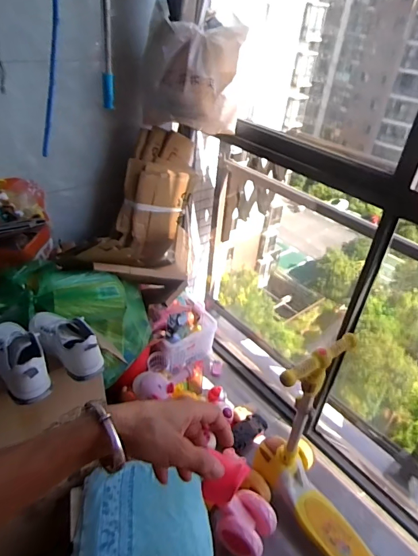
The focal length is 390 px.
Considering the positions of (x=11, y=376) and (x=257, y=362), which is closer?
(x=11, y=376)

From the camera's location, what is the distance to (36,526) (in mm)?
1102

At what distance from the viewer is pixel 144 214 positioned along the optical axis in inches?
56.91

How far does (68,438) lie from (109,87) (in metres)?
0.87

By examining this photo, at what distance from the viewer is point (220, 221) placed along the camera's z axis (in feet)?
5.90

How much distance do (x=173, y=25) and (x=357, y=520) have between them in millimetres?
1728

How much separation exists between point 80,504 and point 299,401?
67.8 cm

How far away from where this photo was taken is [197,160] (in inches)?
66.81

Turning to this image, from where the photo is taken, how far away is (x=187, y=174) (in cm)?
152.4

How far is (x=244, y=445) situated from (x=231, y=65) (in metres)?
1.35

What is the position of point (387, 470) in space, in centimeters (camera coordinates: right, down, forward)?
(67.6, 73.0, 153.0)

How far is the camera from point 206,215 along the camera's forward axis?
76.15 inches

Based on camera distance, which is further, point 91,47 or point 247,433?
point 247,433

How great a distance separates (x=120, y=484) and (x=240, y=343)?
994mm

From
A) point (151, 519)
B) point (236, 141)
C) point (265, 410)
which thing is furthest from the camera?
point (265, 410)

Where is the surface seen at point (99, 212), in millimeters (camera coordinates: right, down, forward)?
(-410, -243, 1441)

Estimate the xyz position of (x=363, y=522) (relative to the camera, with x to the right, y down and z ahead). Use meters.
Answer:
(0.534, 0.845, 1.403)

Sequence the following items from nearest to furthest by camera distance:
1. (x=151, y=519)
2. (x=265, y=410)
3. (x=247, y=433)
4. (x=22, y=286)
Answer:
(x=151, y=519) < (x=22, y=286) < (x=247, y=433) < (x=265, y=410)

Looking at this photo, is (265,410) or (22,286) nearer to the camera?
(22,286)

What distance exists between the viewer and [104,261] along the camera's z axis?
121.1 cm

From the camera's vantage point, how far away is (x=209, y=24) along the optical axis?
1.17m

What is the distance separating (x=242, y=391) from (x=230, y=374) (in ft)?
0.31

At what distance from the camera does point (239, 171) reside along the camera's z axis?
1.66 meters
